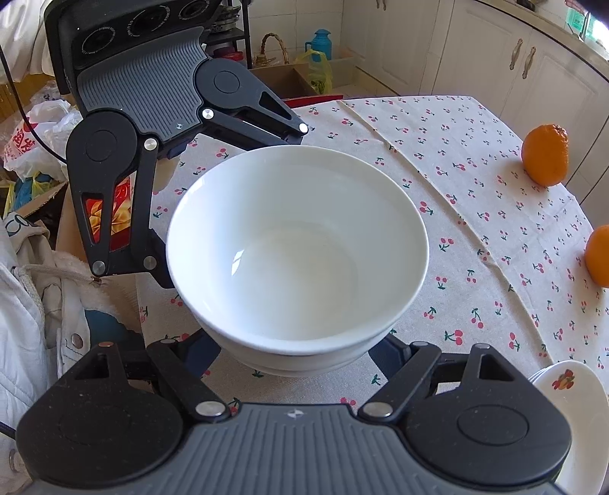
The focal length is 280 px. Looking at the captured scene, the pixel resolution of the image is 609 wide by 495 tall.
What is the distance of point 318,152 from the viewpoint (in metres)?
0.14

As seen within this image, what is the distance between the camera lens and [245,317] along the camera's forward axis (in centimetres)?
12.6

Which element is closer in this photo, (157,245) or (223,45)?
(157,245)

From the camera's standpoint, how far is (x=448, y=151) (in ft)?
0.99

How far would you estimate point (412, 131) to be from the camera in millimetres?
318

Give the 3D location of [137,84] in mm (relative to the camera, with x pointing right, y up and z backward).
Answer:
(-89, 100, -119)

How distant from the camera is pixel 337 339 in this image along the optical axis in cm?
8.4

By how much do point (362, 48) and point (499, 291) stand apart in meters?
1.74

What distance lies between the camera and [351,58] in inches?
53.85

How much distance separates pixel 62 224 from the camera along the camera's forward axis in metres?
0.49

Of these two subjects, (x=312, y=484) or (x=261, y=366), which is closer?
(x=312, y=484)

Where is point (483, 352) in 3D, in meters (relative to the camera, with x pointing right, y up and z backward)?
(0.063, -0.031, -0.076)

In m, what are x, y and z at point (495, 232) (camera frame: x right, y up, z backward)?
(0.207, 0.030, -0.239)

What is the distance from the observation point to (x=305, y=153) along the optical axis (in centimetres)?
13.7

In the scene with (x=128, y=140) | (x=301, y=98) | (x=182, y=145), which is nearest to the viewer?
(x=128, y=140)

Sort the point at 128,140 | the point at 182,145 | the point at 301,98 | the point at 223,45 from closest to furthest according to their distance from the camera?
the point at 128,140, the point at 182,145, the point at 301,98, the point at 223,45

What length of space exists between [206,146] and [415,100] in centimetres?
32.6

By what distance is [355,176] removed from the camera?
5.37 inches

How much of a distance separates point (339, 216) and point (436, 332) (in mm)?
120

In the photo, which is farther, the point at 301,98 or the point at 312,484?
the point at 301,98

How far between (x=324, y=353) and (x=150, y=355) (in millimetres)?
56

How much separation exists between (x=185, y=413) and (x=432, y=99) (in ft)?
1.69

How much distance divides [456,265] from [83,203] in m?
0.27
